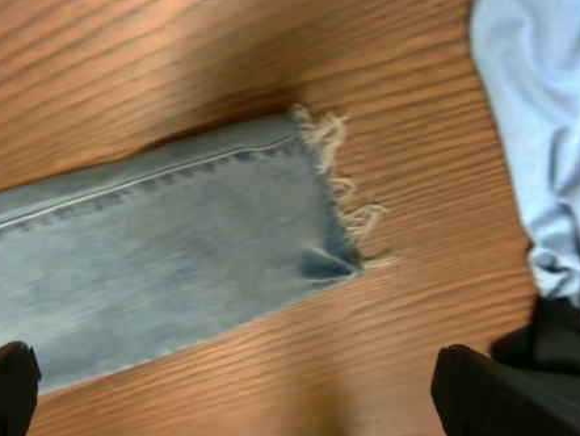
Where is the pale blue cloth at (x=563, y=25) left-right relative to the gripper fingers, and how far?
15.9 centimetres to the right.

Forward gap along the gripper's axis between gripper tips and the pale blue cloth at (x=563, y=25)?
15.4 centimetres.

